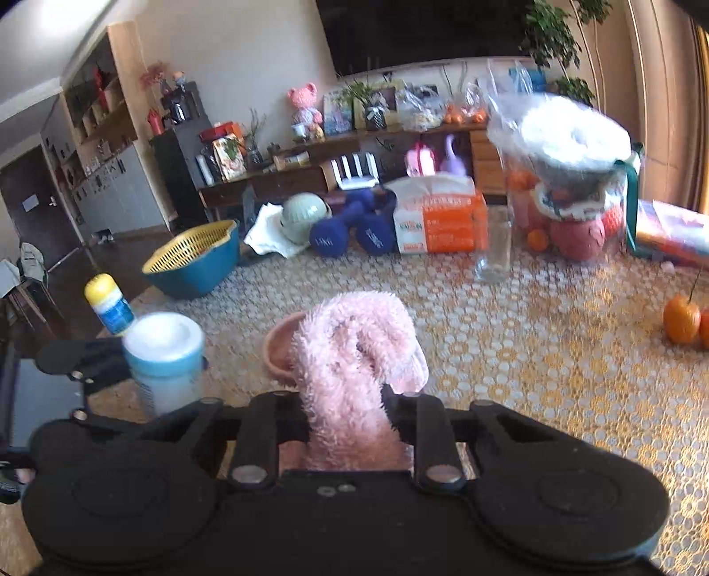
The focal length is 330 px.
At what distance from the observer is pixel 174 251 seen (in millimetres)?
587

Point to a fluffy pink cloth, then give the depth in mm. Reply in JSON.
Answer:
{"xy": [355, 372], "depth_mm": 102}

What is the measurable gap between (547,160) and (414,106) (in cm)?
127.4

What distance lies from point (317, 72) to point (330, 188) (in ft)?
2.62

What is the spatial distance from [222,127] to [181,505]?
105.53 inches

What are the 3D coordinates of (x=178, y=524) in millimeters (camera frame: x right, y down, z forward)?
(-28, 36, 39)

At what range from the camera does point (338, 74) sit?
1.62 metres

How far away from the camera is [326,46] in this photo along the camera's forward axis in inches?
61.84

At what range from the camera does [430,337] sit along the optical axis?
13.19 inches

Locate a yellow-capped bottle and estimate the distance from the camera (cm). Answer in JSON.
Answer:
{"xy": [109, 304], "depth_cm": 45.0}

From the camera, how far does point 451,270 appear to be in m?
0.42

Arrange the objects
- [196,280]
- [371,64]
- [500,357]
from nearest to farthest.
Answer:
[500,357] → [196,280] → [371,64]

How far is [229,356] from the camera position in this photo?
385 mm

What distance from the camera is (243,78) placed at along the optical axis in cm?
191.5

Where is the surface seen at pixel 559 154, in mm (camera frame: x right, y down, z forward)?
(242, -170, 294)

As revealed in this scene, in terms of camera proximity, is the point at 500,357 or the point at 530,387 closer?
the point at 530,387

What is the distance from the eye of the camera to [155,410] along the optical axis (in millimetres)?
176

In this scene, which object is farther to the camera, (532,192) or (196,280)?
(196,280)

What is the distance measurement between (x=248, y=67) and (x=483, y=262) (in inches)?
92.71
